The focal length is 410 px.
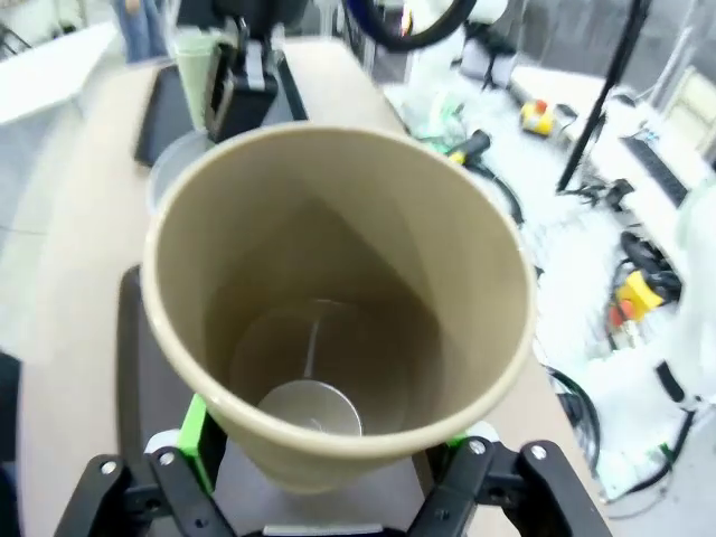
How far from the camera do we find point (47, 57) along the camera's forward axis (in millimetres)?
967

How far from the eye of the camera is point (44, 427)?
0.331 meters

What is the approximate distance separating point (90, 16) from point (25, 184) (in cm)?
192.3

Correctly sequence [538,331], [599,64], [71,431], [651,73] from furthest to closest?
1. [599,64]
2. [651,73]
3. [538,331]
4. [71,431]

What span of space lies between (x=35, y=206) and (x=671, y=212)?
2703 millimetres

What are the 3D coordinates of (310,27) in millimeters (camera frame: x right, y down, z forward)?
(-270, -1715, 2419)

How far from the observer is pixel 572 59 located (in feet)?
9.548

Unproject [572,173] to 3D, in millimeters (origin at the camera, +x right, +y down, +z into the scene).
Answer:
(419, -195, 671)

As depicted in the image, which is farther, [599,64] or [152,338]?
[599,64]

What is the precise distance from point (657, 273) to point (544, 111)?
1.857 ft

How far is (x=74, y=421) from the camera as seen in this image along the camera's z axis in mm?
343

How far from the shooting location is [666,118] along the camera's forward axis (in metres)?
2.086

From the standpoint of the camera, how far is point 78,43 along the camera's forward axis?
101.4 centimetres

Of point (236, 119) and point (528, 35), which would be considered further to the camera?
point (528, 35)

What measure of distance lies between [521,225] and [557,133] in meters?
0.415

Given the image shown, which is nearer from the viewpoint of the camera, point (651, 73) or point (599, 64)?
point (651, 73)

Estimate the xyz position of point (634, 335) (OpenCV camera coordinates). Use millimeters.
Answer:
(457, 93, 535)

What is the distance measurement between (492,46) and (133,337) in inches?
91.99

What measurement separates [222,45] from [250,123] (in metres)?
0.066

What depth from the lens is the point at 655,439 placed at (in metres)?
0.419

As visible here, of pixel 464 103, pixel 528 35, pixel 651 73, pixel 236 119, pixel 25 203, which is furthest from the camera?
pixel 528 35

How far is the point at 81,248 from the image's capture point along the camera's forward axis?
473mm

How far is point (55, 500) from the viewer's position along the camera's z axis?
0.289 m
